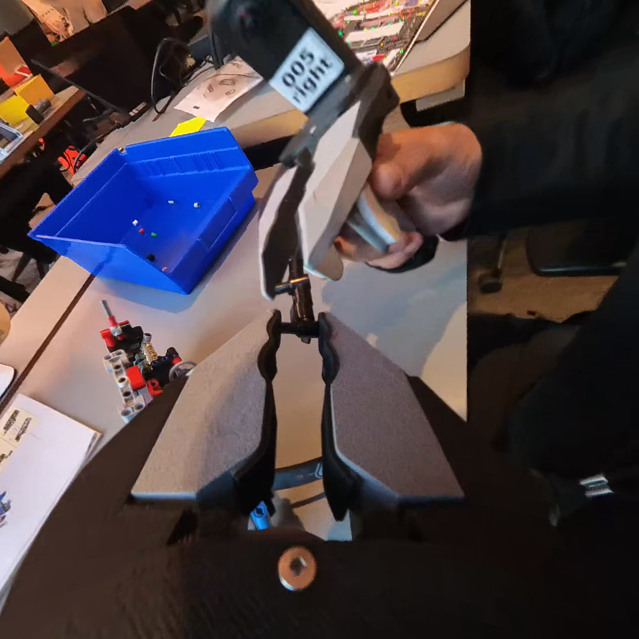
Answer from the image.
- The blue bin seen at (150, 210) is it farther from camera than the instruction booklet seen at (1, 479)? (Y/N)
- Y
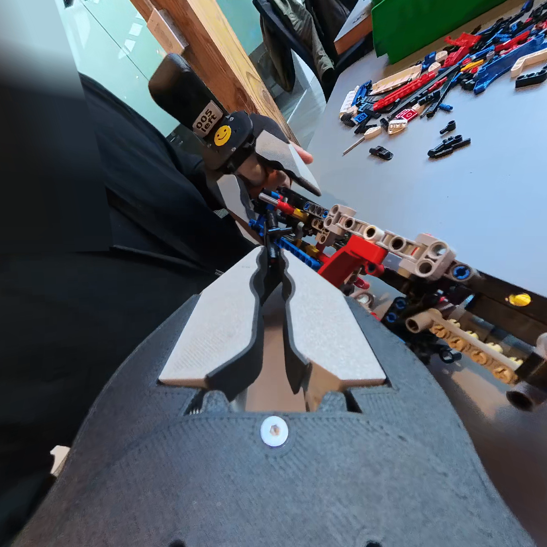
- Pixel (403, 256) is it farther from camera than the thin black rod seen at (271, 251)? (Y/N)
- N
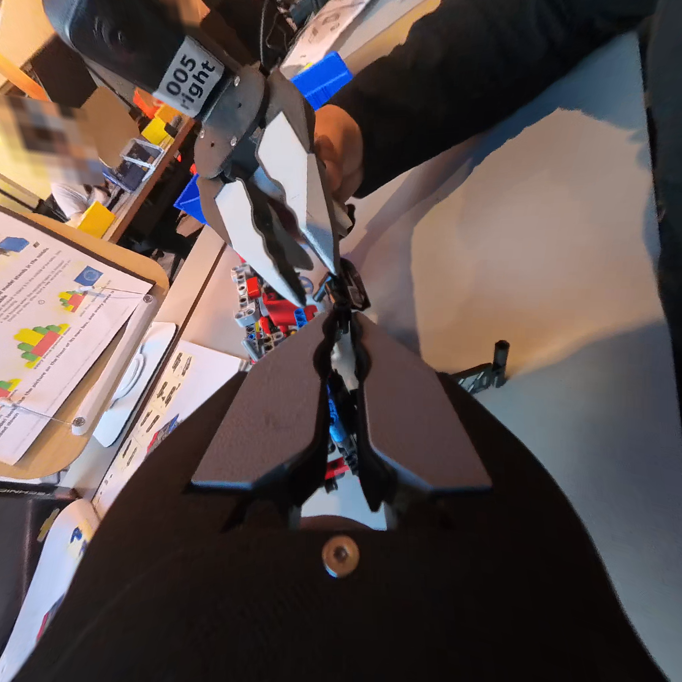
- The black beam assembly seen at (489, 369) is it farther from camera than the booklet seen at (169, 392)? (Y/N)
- N
